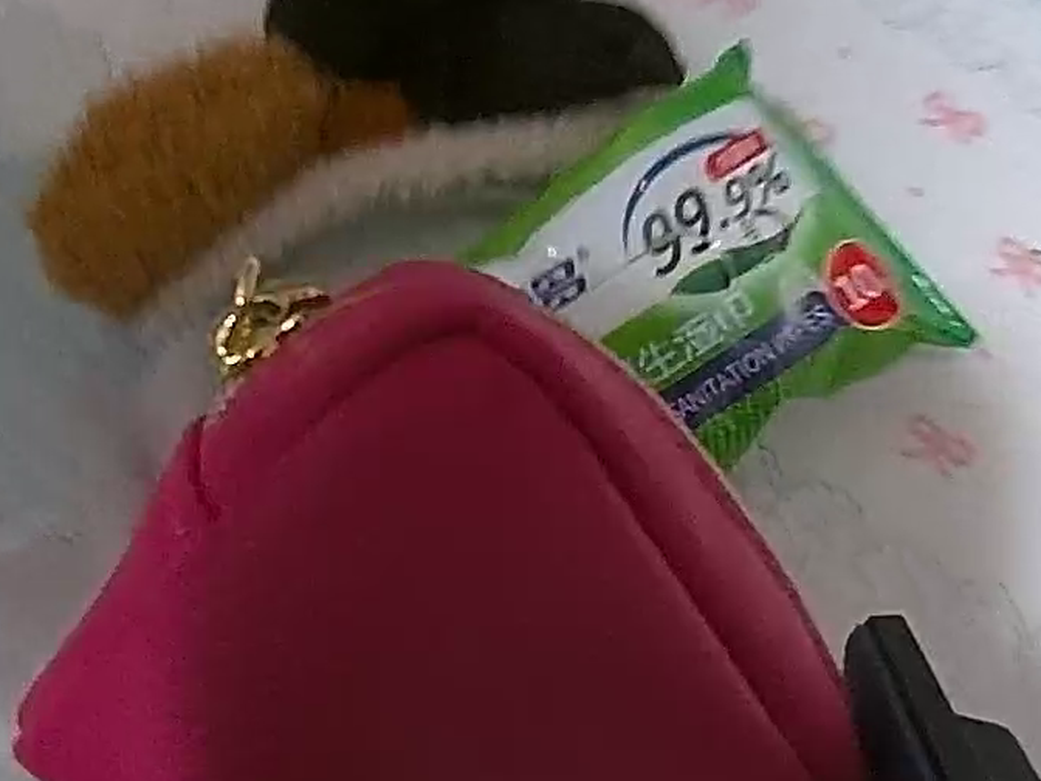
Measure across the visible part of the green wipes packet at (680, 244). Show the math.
Actual span ≈ 5.9 cm
Edges: (601, 146), (803, 397)
Span in pixels = sqrt((803 - 601)^2 + (397 - 146)^2) = 322 px
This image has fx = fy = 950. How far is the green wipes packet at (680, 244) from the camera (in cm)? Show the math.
Depth = focal length * actual span / span in pixels = 950 * 5.9 / 322 = 17.4 cm
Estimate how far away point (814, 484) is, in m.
0.192
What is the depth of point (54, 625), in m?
0.171
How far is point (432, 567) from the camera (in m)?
0.076
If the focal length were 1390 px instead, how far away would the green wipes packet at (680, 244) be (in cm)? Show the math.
Depth = focal length * actual span / span in pixels = 1390 * 5.9 / 322 = 25.5 cm
